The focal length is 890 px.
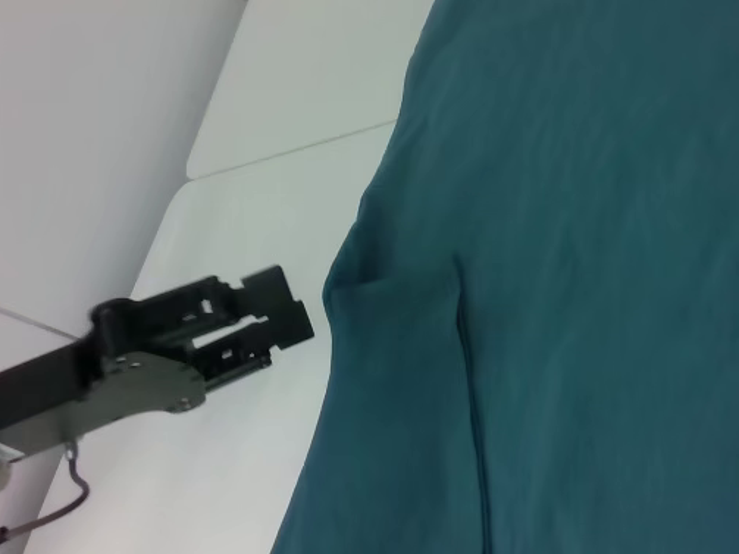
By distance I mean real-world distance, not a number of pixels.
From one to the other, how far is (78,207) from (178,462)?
0.31 meters

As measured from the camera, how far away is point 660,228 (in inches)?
14.49

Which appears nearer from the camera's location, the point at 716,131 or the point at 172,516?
the point at 716,131

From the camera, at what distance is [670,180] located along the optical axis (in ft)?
1.23

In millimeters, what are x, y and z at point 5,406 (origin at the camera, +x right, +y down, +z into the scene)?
(-152, 54, 385)

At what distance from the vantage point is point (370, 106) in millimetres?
606

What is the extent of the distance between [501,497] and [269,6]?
1.953 ft

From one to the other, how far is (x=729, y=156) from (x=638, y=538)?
0.507 feet

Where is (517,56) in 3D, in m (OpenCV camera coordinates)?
(0.083, -0.124, 0.495)

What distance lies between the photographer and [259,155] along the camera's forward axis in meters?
0.72

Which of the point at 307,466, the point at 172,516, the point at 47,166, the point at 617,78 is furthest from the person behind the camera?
the point at 47,166

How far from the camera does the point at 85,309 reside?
2.720 feet

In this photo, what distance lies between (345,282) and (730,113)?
0.770 feet

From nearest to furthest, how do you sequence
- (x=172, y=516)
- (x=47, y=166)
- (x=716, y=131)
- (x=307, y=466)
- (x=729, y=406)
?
(x=729, y=406) → (x=716, y=131) → (x=307, y=466) → (x=172, y=516) → (x=47, y=166)

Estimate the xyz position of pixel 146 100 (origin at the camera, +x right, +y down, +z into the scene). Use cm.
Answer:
(-21.1, -16.7, 85.4)

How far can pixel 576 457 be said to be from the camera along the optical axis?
1.168 feet

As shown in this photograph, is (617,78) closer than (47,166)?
Yes

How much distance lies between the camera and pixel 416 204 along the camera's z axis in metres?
0.51

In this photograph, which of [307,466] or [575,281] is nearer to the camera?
[575,281]

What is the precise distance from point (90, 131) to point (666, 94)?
0.58 m

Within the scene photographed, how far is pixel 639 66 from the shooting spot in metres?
0.42

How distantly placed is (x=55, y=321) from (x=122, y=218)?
111 millimetres

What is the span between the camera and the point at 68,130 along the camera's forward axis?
2.668 feet
